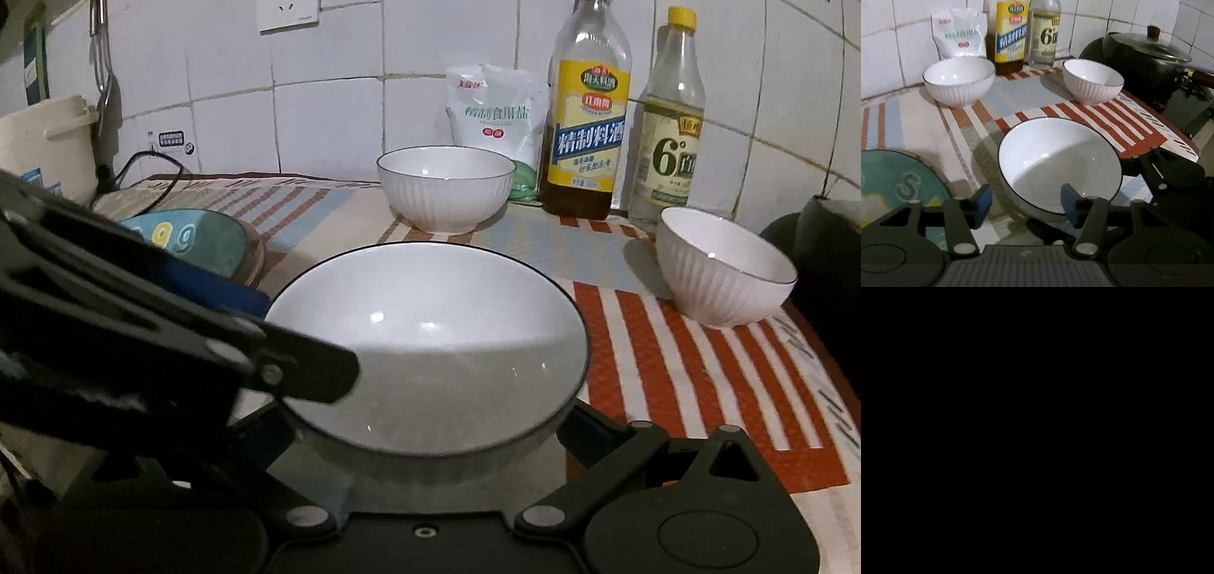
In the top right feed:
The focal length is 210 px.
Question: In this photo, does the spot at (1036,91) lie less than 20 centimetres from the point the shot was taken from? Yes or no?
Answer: No

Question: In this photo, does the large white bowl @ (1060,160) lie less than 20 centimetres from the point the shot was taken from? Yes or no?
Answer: No

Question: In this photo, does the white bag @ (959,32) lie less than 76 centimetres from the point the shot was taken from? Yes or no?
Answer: Yes

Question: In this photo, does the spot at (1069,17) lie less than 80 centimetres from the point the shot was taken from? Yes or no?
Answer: Yes

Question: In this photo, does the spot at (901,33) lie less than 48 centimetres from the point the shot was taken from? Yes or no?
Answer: Yes

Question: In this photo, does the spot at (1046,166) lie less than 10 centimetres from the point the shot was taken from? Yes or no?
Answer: No

